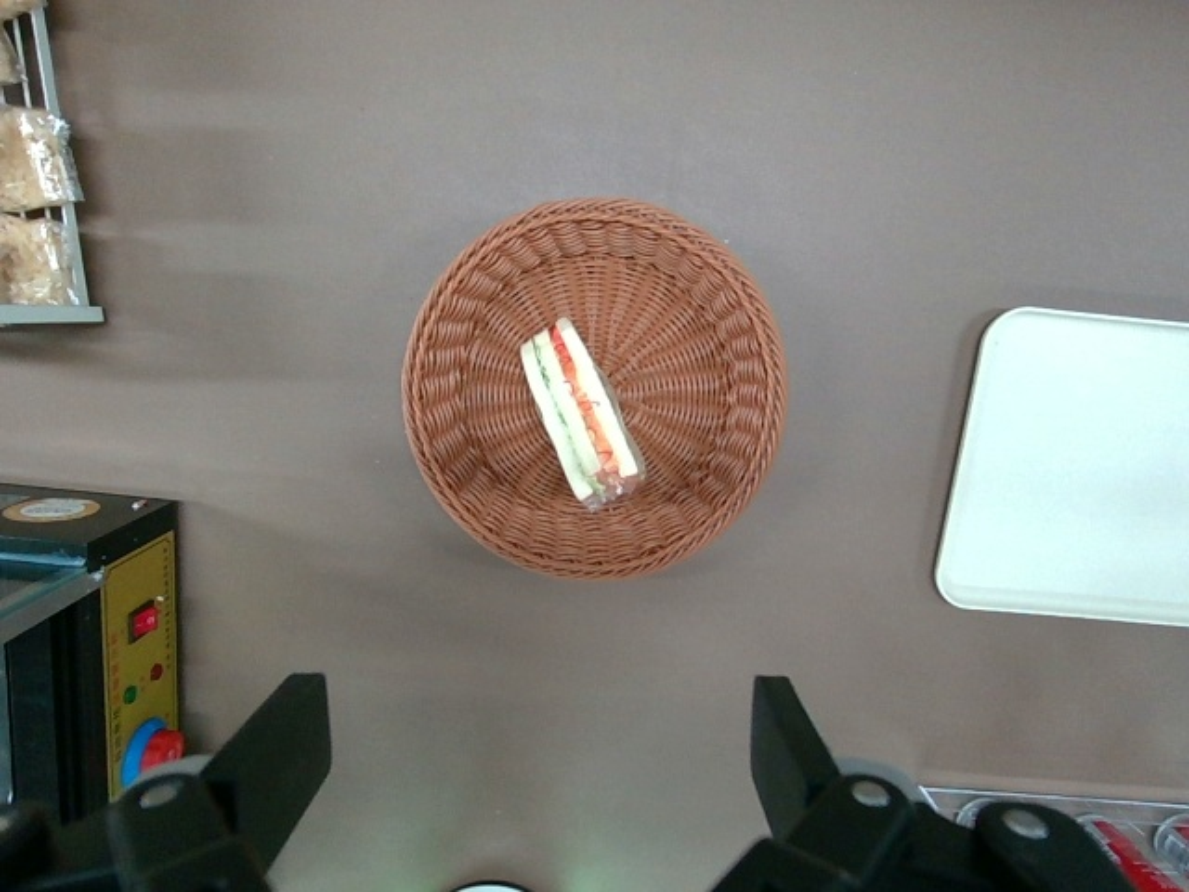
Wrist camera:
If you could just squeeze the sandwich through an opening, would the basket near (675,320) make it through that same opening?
no

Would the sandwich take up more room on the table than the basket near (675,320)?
no

